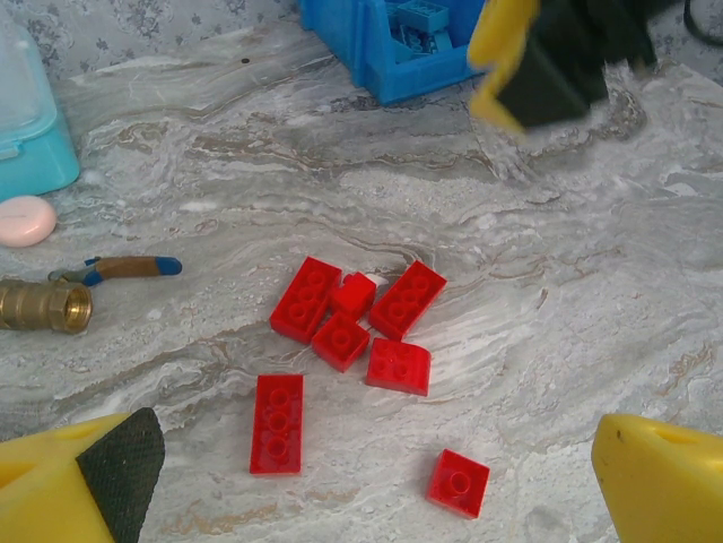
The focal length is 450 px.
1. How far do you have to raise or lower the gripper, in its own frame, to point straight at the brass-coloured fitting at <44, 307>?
Down by 8.6 centimetres.
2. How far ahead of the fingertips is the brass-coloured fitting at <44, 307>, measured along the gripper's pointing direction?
20.0 centimetres.
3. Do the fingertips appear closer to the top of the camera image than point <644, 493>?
Yes.
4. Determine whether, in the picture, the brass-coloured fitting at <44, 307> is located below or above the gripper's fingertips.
Above.
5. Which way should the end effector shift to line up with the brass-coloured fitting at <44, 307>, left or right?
Left.
